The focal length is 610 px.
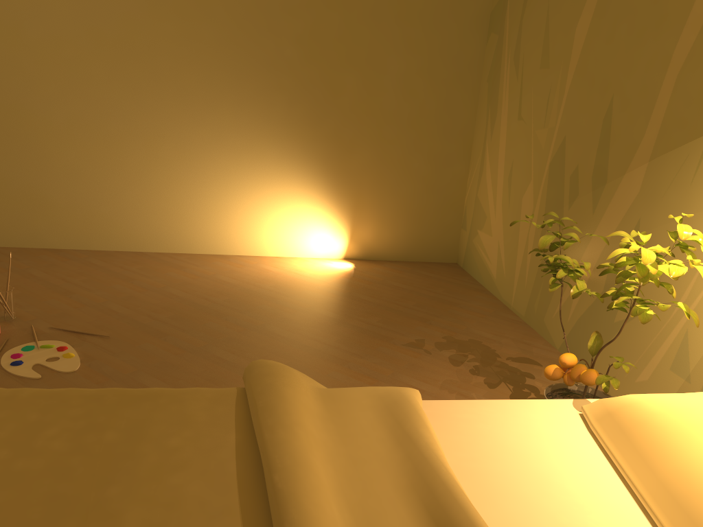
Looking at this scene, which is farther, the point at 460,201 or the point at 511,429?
the point at 460,201

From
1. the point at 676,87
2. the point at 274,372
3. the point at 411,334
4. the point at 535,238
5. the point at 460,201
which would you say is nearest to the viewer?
the point at 274,372

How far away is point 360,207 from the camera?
4.45 meters

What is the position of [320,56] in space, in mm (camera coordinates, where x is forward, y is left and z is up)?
(4101, 206, 1394)

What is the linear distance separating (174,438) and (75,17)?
11.0ft

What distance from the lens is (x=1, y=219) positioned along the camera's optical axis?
4.06 metres

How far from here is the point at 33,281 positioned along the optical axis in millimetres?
3509

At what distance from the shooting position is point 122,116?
4.00m

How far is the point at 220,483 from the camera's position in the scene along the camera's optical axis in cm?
123

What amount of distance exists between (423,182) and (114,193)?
2.17 metres

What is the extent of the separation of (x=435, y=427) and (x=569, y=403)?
460 mm

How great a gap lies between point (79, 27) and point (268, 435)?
3.48m

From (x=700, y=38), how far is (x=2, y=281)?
11.9 ft

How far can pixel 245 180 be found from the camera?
13.9 feet

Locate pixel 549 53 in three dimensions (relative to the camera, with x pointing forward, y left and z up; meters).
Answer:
(3.37, -1.10, 1.16)

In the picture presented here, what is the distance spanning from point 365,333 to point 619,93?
1655mm

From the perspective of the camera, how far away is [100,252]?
4167 millimetres

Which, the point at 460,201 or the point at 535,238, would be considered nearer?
the point at 535,238

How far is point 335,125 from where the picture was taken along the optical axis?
4245 millimetres

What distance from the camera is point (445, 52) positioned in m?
4.23

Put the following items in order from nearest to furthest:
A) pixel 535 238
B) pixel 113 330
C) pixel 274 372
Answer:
pixel 274 372 → pixel 113 330 → pixel 535 238

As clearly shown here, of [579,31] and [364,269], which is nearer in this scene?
[579,31]

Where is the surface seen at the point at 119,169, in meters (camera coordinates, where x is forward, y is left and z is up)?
(4.09, 1.56, 0.63)
